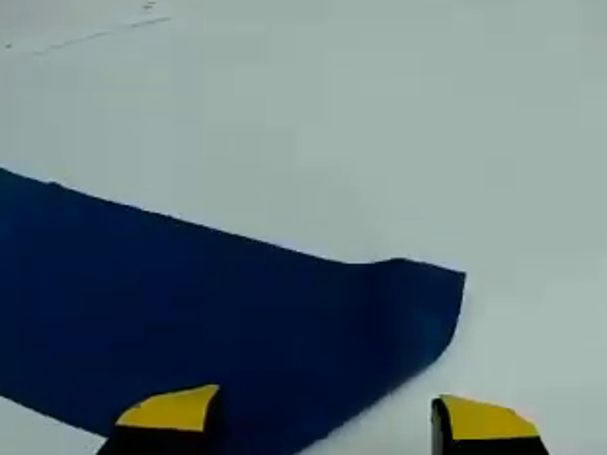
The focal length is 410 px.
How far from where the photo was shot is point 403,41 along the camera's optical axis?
0.264m

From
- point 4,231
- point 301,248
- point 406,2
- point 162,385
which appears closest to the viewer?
point 162,385

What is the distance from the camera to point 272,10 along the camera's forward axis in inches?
12.08

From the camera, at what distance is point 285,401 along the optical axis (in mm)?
145

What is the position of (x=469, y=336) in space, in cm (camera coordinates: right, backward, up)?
(6.5, -15.0, -4.4)

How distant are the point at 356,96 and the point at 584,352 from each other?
0.184 metres

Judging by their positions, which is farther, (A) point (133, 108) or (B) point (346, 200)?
(A) point (133, 108)

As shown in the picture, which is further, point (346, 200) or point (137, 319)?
point (346, 200)

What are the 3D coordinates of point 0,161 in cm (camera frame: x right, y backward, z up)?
(-23.2, -24.9, 4.7)

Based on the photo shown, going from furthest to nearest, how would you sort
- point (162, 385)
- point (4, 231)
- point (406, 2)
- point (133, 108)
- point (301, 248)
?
point (406, 2) → point (133, 108) → point (4, 231) → point (301, 248) → point (162, 385)

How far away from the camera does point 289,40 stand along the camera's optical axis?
0.910 feet

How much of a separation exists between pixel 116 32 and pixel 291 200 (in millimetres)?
276

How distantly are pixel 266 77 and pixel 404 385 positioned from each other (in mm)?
202

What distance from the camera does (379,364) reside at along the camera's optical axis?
14.8 centimetres

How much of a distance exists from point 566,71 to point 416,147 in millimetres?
148

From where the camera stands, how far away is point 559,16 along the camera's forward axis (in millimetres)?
279

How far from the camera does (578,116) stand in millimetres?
209

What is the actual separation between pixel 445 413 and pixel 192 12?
14.23 inches

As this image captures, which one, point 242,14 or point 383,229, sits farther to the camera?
point 242,14

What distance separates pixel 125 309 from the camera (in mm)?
173

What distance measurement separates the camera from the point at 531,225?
17.4 centimetres

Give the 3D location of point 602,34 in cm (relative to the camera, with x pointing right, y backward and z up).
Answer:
(26.3, -26.3, 16.9)

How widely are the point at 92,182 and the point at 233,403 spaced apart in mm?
154
